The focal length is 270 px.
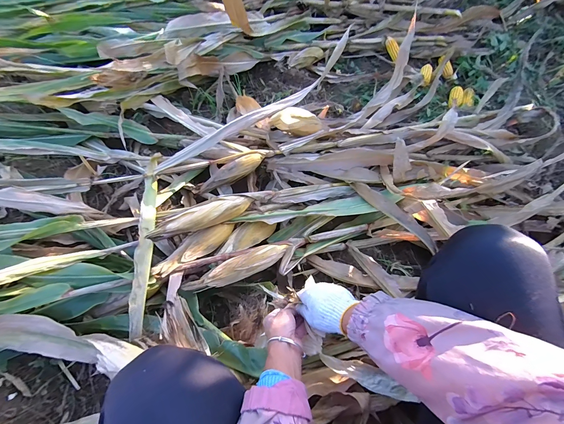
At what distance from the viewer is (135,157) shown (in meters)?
0.889

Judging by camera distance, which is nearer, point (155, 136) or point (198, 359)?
point (198, 359)

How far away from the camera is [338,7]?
1.329 meters

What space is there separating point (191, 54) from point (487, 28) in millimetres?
1395

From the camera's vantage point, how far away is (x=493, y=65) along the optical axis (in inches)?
52.13

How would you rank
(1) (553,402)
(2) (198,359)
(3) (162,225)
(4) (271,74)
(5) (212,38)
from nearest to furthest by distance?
(1) (553,402) < (2) (198,359) < (3) (162,225) < (5) (212,38) < (4) (271,74)

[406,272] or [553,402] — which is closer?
[553,402]

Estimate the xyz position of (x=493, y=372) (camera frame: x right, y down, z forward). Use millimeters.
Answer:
(193, 147, 249)

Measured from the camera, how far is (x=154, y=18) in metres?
1.228

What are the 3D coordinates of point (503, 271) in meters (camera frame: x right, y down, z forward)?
(0.259, 0.069, 0.317)

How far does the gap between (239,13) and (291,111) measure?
0.403 m

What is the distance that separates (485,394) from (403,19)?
1.592 m

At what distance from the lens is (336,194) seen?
842 millimetres

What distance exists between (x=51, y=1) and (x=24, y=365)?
1.419 metres

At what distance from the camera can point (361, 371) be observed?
47.7cm

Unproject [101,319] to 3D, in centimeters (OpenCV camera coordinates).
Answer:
(-41.7, 24.9, 62.8)

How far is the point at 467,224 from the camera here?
0.750 m

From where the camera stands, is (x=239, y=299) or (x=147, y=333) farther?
(x=239, y=299)

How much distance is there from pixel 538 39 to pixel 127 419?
227.5 cm

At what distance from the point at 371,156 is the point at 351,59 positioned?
0.776 m

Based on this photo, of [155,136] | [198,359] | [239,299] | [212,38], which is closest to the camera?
[198,359]

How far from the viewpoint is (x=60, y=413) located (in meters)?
0.628

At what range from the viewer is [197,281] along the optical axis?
2.111 feet
